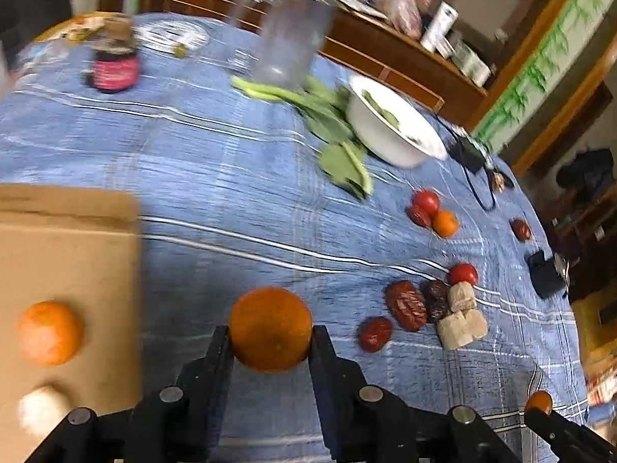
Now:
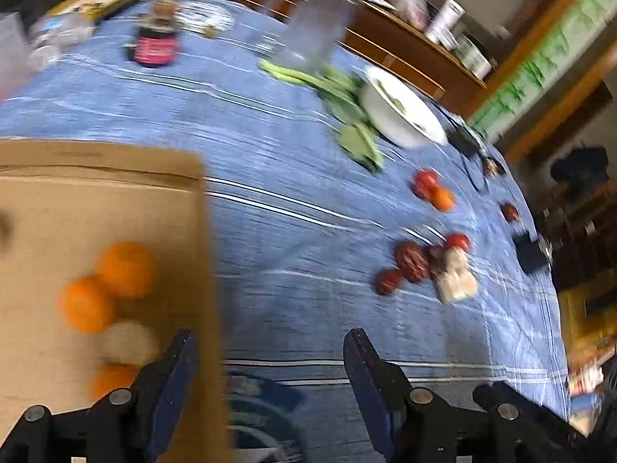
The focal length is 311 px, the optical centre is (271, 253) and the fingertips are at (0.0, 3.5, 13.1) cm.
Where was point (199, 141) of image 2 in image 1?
[145, 174]
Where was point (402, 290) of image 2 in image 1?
[394, 341]
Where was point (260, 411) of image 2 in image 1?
out of view
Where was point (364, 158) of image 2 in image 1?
[348, 182]
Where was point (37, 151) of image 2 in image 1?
out of view
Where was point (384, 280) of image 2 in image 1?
[371, 331]
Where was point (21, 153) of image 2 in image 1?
out of view
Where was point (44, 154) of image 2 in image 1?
out of view
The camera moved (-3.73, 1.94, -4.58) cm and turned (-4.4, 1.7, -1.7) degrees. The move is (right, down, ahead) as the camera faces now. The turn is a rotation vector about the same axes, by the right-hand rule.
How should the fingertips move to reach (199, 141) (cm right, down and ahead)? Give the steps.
Same point in image 1: (145, 174)
Lens distortion: too large to triangulate
Depth: about 26.2 cm
Right of the camera: about -6.4 cm
Down from the camera: about -10.0 cm
Offset = (right, down, depth) - fingertips = (-6.4, -10.0, 26.2) - (0.0, 3.5, 13.1) = (-6.4, -13.5, 13.1) cm
Would closing now pinch that exact spot? no
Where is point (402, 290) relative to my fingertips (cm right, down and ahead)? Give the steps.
Same point in image 1: (394, 341)
Lens distortion: too large to triangulate
Depth: about 28.0 cm
Right of the camera: about 12.7 cm
Down from the camera: about 3.6 cm
Offset = (right, down, depth) - fingertips = (12.7, 3.6, 28.0) - (0.0, 3.5, 13.1) = (12.7, 0.1, 14.9) cm
Would closing now pinch that exact spot? no
